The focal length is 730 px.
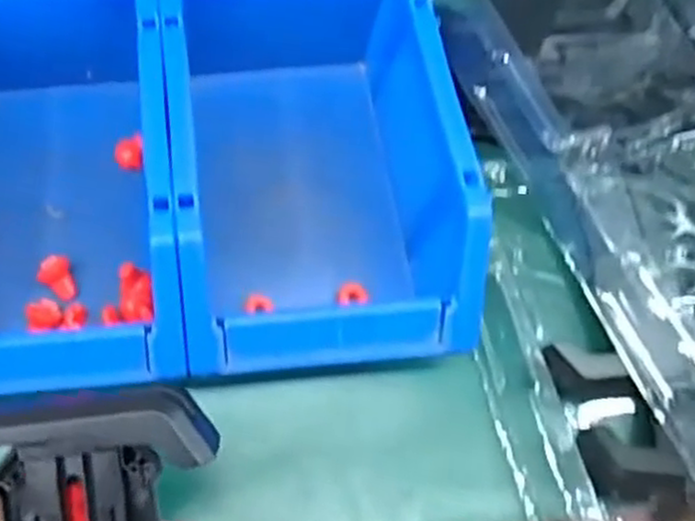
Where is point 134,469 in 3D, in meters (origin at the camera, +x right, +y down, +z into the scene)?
(-0.067, 0.065, 0.224)

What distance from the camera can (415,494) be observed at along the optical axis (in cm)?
33.6

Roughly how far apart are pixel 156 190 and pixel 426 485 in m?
0.175

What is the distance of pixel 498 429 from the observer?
34.1 centimetres

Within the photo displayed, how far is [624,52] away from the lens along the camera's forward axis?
36.7cm

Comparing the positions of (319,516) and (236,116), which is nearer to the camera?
(319,516)

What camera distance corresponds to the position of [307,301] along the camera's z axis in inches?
13.55

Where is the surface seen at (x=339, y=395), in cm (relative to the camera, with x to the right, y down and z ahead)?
(-0.5, 6.0, 33.8)

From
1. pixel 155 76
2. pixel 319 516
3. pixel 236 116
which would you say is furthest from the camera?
pixel 236 116

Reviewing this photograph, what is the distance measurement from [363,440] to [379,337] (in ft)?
0.178

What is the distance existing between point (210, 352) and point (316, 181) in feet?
0.372

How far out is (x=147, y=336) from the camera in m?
0.286

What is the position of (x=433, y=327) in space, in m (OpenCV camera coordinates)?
(0.033, 0.027, 0.316)

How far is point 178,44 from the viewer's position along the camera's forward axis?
301 millimetres

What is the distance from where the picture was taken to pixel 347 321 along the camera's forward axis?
30.9 cm

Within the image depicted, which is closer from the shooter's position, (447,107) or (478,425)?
(447,107)

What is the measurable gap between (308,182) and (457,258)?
0.097 meters

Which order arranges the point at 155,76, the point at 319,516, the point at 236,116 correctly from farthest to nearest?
the point at 236,116
the point at 319,516
the point at 155,76

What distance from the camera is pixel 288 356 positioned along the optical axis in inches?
12.04

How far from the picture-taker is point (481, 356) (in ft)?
1.145

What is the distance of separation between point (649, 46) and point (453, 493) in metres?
0.223

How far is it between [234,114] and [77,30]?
0.092 metres
